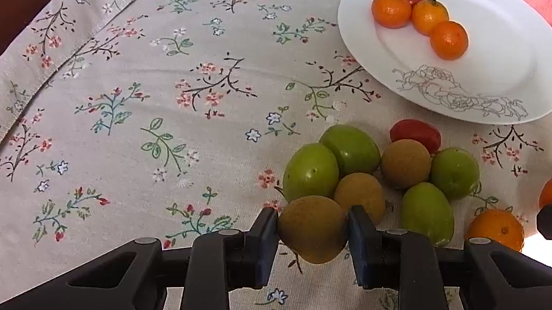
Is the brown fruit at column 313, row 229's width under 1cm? no
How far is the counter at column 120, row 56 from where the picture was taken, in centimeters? 27.0cm
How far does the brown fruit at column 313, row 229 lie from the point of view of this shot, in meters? 0.137m
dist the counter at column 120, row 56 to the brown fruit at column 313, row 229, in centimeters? 22.2cm
